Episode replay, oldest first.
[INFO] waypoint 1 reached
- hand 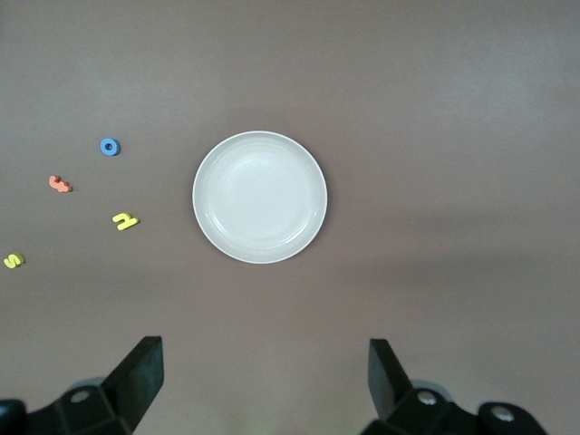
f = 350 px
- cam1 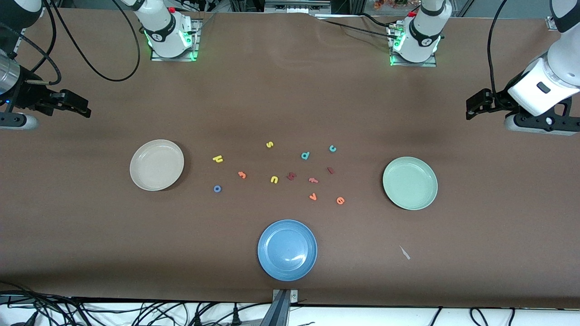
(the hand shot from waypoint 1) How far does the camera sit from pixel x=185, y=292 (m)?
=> About 0.578 m.
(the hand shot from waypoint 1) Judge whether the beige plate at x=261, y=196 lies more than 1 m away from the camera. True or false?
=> false
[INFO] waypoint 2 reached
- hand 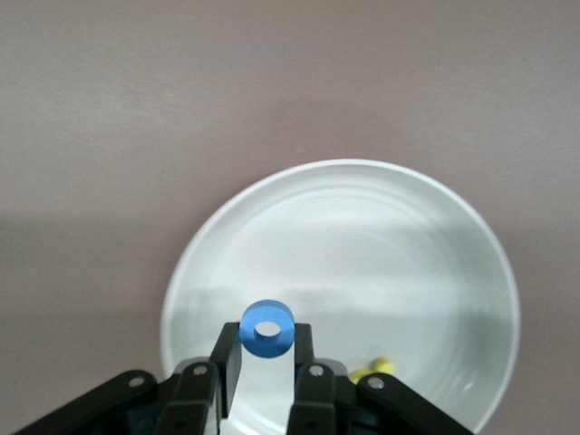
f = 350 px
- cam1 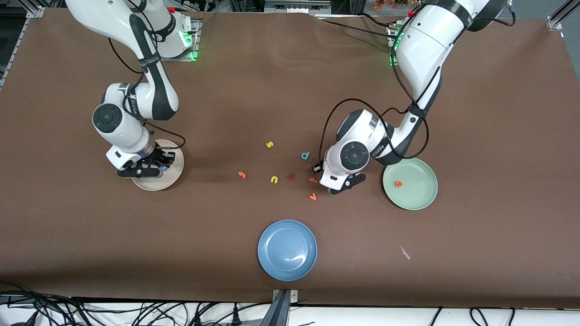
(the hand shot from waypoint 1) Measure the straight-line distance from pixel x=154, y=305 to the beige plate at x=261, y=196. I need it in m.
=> About 0.262 m.
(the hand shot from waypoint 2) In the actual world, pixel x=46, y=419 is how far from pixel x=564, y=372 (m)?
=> About 0.283 m apart.
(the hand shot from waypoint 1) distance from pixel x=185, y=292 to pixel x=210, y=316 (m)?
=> ~0.058 m
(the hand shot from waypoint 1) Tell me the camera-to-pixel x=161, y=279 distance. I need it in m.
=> I'd say 0.574 m.
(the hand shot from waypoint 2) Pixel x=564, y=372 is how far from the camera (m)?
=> 0.228 m from the camera.
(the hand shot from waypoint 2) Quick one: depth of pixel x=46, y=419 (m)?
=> I'd say 0.096 m.
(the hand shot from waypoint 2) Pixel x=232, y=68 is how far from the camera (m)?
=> Around 0.199 m.
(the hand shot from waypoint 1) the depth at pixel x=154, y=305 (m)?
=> Estimated at 0.584 m.
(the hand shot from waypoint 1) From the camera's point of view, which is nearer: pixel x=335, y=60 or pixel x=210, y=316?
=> Should be pixel x=335, y=60.
